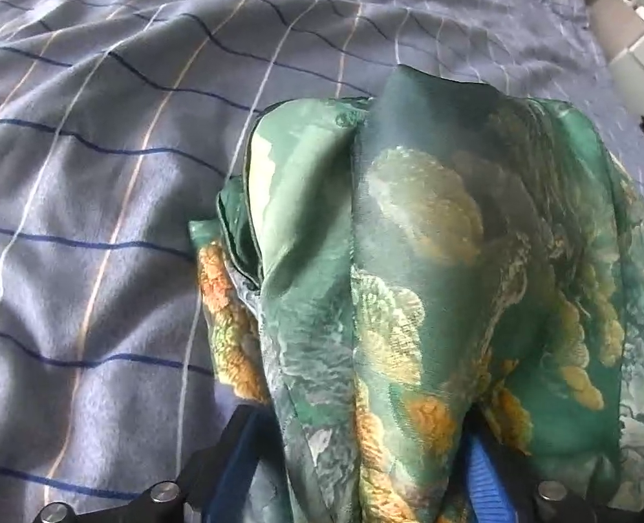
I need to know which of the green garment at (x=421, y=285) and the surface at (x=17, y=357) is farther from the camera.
The surface at (x=17, y=357).
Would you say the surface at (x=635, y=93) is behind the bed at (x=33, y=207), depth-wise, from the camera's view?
Yes.
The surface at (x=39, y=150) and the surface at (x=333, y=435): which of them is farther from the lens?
The surface at (x=39, y=150).
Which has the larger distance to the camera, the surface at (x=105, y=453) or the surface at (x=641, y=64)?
The surface at (x=641, y=64).
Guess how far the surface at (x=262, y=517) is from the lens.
~10.4 cm.
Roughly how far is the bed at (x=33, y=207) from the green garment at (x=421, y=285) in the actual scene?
~16.5 cm.
